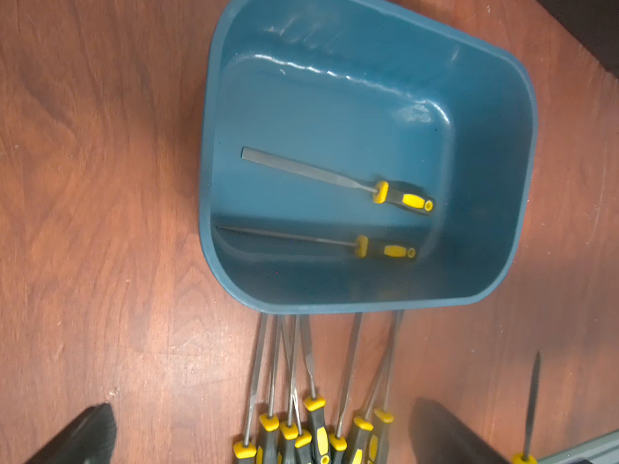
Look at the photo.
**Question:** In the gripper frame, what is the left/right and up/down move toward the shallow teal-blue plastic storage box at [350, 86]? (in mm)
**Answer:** You'd move 66 mm right and 67 mm up.

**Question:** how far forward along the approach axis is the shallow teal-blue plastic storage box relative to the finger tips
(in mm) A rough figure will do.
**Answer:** 208 mm.

